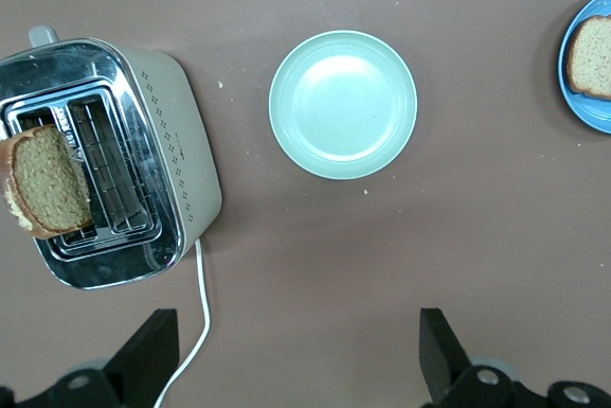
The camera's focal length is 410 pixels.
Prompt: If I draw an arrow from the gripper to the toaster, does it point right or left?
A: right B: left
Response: B

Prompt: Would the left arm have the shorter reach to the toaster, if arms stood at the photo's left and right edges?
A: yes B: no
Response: A

